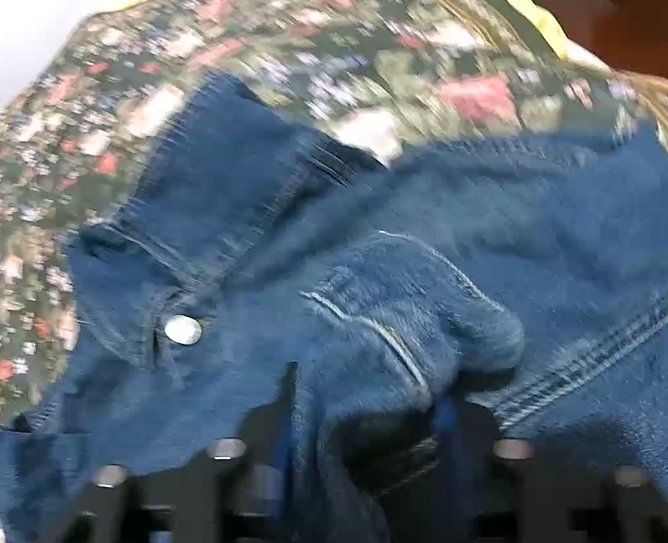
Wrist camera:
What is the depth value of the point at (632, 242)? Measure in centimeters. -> 13.2 centimetres.
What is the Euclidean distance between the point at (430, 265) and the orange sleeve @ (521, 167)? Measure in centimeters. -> The camera can't see the orange sleeve from here.
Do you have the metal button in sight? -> Yes.
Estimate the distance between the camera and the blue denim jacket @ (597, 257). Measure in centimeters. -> 13.5 centimetres.
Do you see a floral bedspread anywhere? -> Yes.
